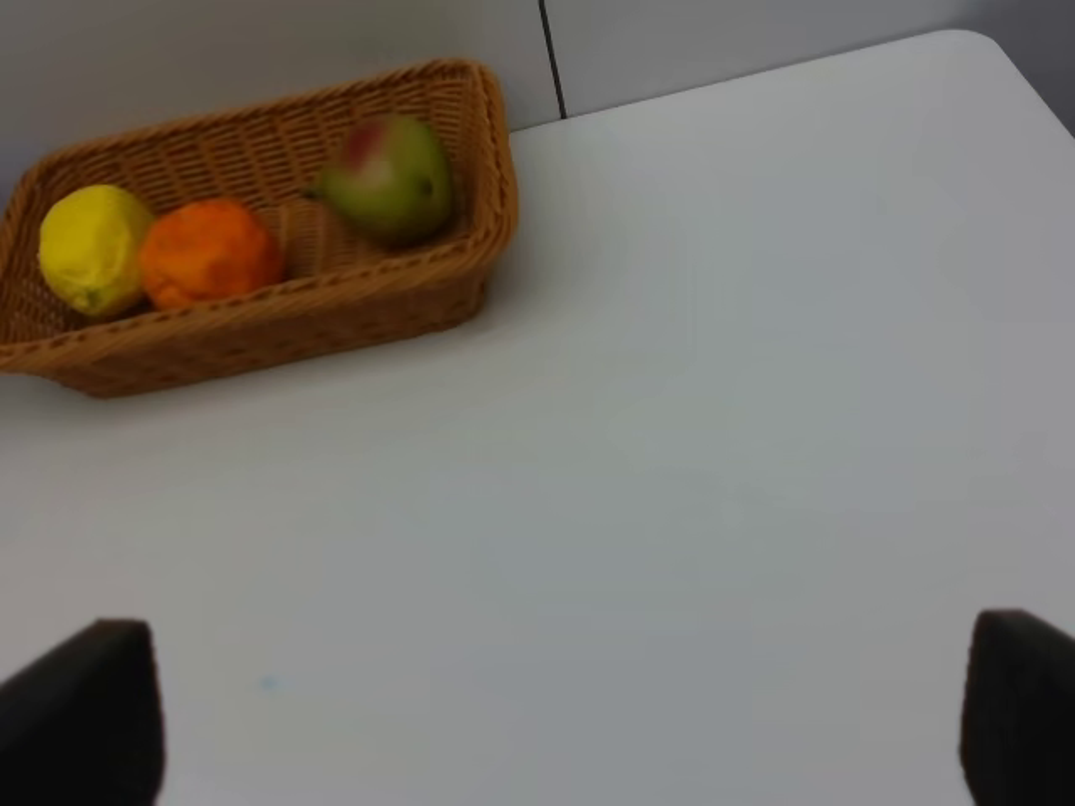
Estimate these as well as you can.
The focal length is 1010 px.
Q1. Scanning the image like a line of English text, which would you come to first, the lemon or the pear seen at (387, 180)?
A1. the lemon

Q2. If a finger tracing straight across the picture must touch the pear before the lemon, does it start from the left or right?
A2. right

